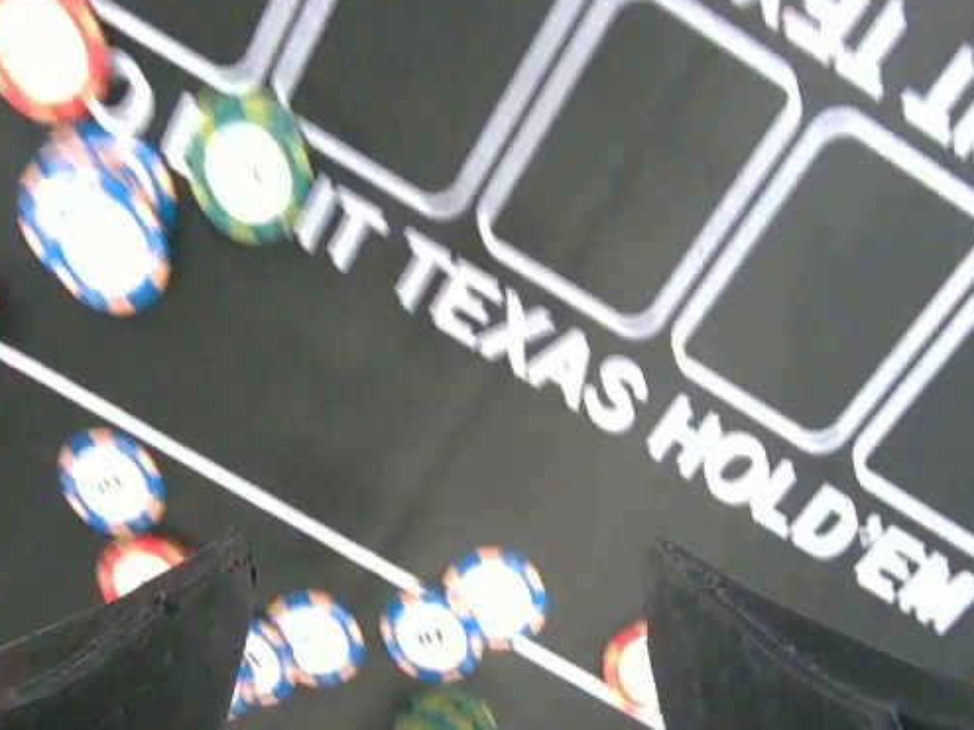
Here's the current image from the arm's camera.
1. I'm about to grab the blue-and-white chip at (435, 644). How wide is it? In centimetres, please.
It's about 4.2 cm across.
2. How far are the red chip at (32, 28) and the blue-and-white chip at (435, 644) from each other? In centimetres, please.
My estimate is 25.3 cm.
